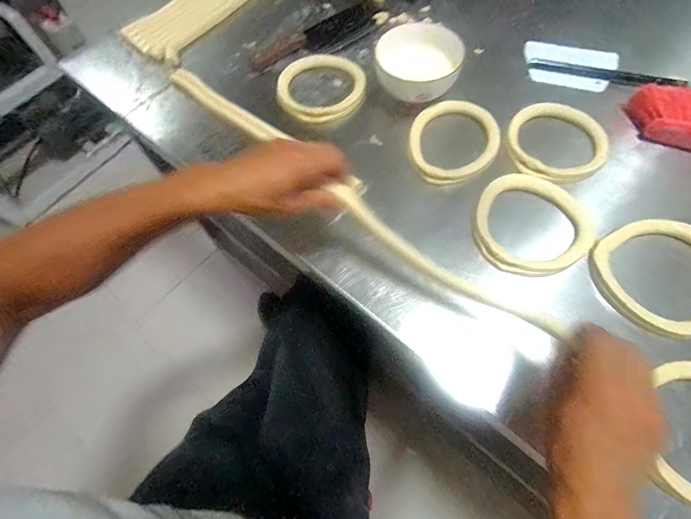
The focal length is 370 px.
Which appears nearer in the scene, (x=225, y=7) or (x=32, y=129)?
(x=225, y=7)

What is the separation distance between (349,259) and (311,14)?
596 millimetres

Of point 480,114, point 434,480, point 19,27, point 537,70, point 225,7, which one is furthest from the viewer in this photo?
point 19,27

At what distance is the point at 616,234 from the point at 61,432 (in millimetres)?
1702

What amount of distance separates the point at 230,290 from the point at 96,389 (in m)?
0.591

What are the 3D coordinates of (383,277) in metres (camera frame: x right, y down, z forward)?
(0.051, 0.025, 0.505)

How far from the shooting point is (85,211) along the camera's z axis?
353 mm

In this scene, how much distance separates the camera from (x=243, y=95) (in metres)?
0.744

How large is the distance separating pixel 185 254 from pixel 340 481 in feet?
3.675

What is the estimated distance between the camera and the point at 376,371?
631 mm

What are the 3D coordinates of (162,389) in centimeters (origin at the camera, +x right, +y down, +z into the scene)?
(-69.6, 49.4, 141.6)

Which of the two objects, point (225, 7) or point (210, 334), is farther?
point (210, 334)

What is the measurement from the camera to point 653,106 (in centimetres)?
57.6

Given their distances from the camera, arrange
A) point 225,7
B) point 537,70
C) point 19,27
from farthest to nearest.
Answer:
point 19,27 > point 225,7 > point 537,70

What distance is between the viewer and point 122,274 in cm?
139.7

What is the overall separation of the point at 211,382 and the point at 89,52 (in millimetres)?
1122

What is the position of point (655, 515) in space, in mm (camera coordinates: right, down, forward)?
(324, 266, 389)

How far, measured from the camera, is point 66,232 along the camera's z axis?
0.356m

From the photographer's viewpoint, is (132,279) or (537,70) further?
(132,279)

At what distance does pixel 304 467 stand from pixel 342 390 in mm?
132

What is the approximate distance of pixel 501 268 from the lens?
504mm

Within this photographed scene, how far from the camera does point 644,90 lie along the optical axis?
0.598m

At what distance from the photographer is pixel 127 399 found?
1.385 m
